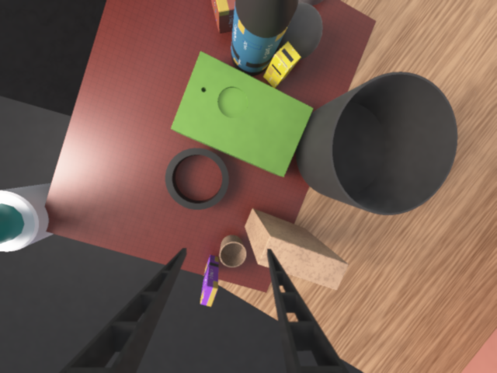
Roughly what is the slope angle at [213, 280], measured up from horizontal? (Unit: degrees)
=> 90°.
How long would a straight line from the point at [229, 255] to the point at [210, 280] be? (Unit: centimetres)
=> 7.6 cm.
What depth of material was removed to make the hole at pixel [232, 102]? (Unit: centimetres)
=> 0.4 cm.
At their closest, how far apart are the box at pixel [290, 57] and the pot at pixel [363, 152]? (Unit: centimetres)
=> 7.2 cm.
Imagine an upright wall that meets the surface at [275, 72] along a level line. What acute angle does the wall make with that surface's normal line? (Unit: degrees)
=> 90°.
